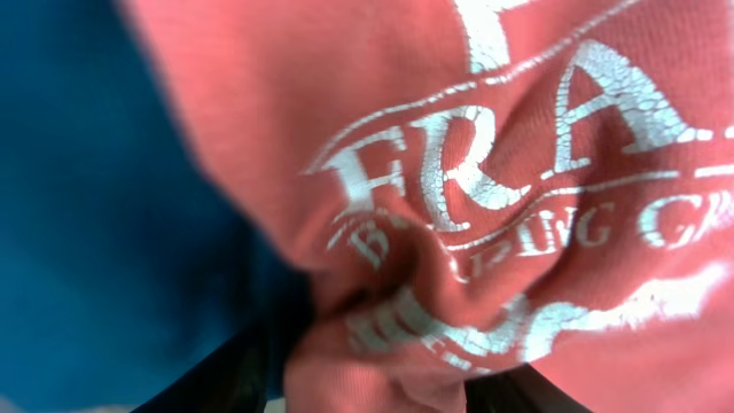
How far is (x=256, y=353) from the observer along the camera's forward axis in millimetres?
83

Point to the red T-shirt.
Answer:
[539,230]

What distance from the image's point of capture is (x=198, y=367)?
68 millimetres

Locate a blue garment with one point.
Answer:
(103,230)

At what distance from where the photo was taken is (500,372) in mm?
69
